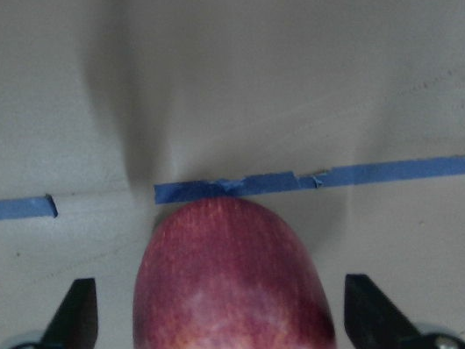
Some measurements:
Query: which direction should the robot hand go, and how much, to face the red apple straight on
(Unit: mm) A rough figure will do. Say it as you would aloud.
Result: right: one millimetre and up: sixteen millimetres
